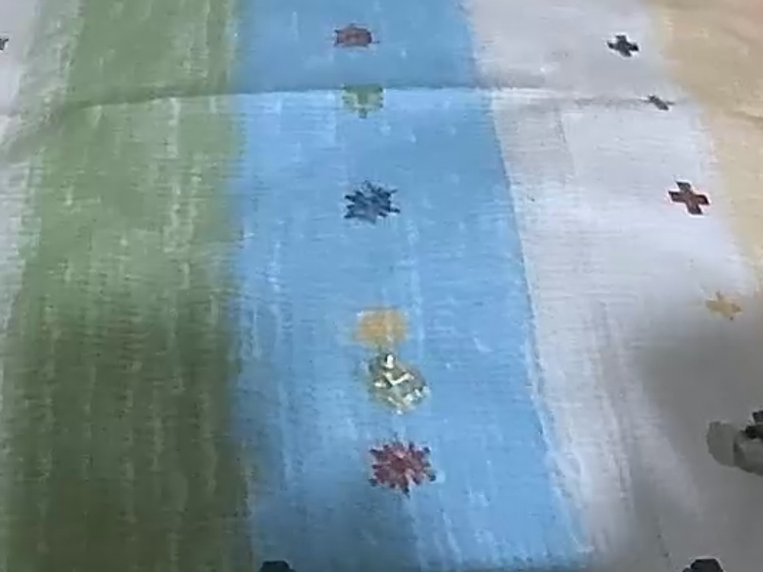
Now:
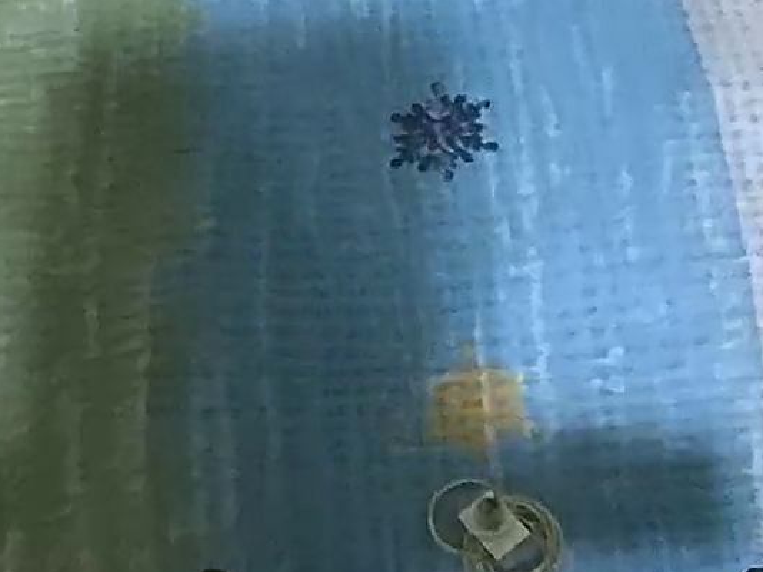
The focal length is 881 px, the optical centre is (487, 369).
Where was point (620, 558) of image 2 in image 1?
[454, 393]
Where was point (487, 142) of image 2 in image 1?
[394, 208]
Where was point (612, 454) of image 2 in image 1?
[450, 347]
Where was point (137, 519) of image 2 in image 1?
[208, 360]
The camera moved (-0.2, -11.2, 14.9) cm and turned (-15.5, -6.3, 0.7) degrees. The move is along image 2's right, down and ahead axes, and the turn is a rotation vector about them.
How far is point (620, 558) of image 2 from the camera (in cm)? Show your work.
Same point in image 1: (454, 393)
Lens distortion: small
With the camera's turn undone = (454, 393) rotated by (15.5, 6.3, -0.7) degrees = (551, 150)
Parallax in y = 150 − 558 = -408 px
Pixels from centre = 150 − 369 = -219 px
Depth = (focal length × move down − pixels from centre × move ahead) ÷ parallax = (881 × (-11.2) − (-219) × 14.9) ÷ (-408) = (-9867.2 − (-3263.1)) ÷ (-408) = -6604.1 ÷ (-408) = 16.2 cm
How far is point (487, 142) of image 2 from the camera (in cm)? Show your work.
Same point in image 1: (394, 208)
Lens distortion: small
With the camera's turn undone = (394, 208) rotated by (15.5, 6.3, -0.7) degrees = (484, -56)
Parallax in y = -56 − 142 = -198 px
Pixels from centre = -56 − 369 = -425 px
Depth = (focal length × move down − pixels from centre × move ahead) ÷ parallax = (881 × (-11.2) − (-425) × 14.9) ÷ (-198) = (-9867.2 − (-6332.5)) ÷ (-198) = -3534.7 ÷ (-198) = 17.9 cm
